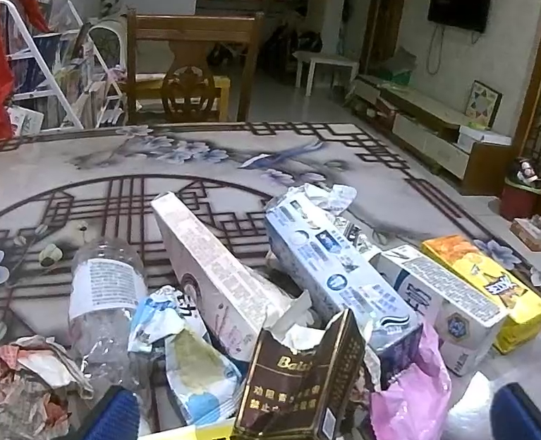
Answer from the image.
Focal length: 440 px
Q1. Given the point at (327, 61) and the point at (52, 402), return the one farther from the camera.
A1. point at (327, 61)

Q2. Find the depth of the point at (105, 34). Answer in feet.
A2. 6.3

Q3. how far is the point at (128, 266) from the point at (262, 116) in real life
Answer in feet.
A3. 11.1

